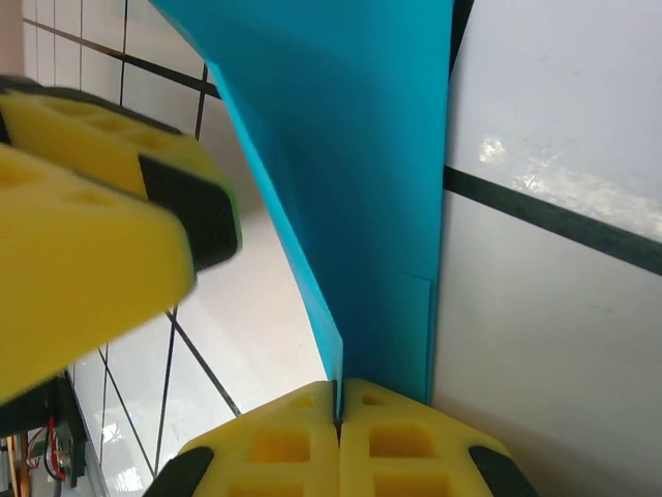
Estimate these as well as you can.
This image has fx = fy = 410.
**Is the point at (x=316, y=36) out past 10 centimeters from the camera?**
No.

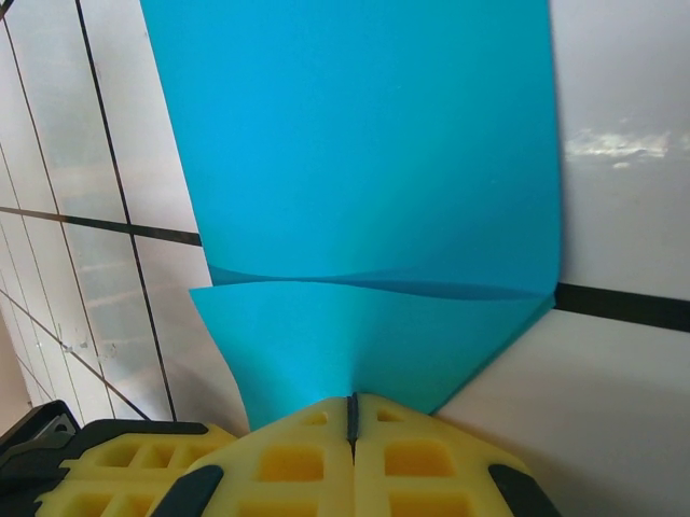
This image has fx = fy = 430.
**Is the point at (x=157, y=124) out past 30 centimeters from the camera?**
No.

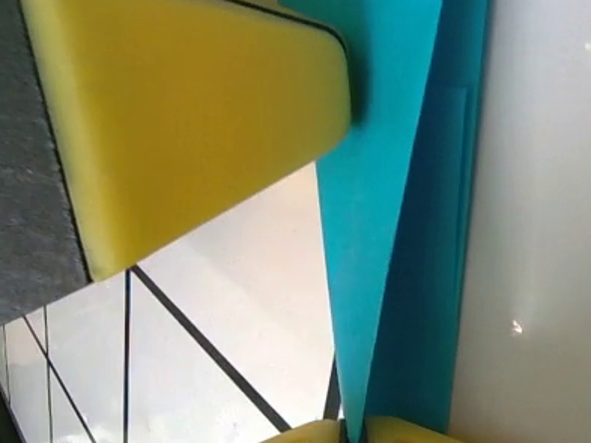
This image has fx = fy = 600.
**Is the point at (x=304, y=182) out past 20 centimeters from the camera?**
No.

